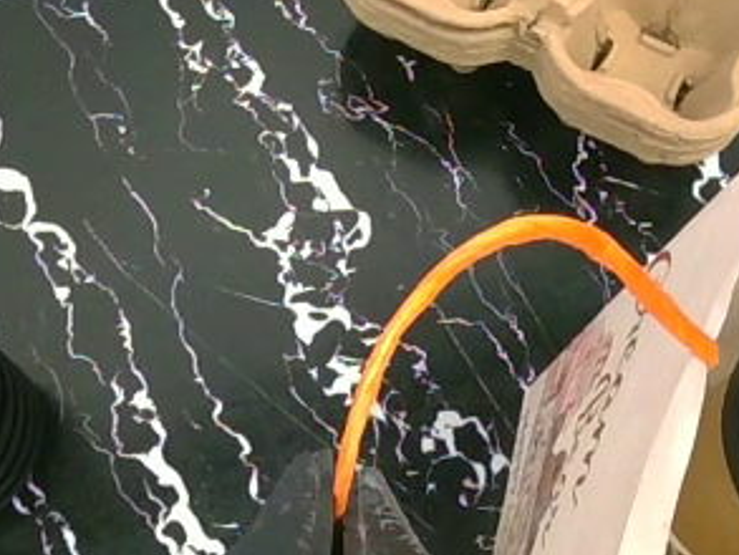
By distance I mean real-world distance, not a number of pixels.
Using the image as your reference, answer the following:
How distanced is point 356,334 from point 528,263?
0.306 ft

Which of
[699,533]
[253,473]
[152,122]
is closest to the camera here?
[699,533]

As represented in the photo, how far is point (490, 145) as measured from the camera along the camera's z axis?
519 mm

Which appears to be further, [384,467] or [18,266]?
[18,266]

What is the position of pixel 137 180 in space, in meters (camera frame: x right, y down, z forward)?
(-0.118, -0.049, 0.507)

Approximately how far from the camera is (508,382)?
47.2cm

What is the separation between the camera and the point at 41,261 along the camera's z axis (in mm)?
489

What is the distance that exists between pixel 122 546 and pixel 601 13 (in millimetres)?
345

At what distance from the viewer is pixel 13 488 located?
1.403 feet

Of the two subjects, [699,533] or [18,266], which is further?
[18,266]

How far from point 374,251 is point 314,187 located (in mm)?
46

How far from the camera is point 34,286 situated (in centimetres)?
48.5

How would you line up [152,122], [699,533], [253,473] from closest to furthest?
[699,533], [253,473], [152,122]

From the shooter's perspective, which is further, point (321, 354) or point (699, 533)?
point (321, 354)

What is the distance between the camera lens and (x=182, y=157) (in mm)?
512

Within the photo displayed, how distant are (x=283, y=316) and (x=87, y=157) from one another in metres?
0.14

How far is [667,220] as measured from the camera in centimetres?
50.3

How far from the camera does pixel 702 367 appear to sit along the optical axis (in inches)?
7.81

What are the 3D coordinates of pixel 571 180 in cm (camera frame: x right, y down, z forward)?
(10.3, -4.9, 51.2)

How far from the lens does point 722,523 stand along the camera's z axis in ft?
1.02

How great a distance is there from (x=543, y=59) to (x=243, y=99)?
15.8 cm

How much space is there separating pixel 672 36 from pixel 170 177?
0.26 metres

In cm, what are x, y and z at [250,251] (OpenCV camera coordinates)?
(-5.9, -1.3, 49.4)
